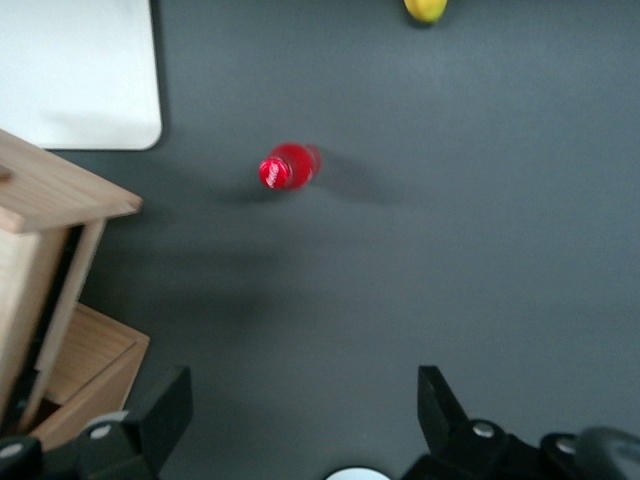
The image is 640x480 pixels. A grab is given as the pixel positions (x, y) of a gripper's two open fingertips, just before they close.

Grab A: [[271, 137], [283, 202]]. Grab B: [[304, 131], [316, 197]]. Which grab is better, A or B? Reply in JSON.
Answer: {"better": "A", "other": "misses"}

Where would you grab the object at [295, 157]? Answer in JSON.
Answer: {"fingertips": [[279, 203], [292, 137]]}

